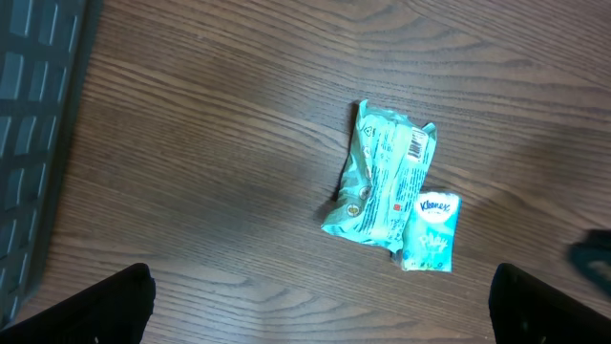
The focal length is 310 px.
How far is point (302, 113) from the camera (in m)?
0.284
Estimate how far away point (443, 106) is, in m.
0.294
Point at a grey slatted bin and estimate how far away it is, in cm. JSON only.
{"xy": [48, 27], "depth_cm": 18.9}
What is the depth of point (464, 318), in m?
0.329
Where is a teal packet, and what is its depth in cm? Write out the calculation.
Position in the image: (391, 144)
Endpoints: (361, 242), (401, 115)
Size in pixels = √((401 - 361)² + (242 - 115)²) = 133 px
True size ≈ 11.9 cm
Depth = focal length × true size / size in pixels = 310 × 11.9 / 133 = 27.7 cm
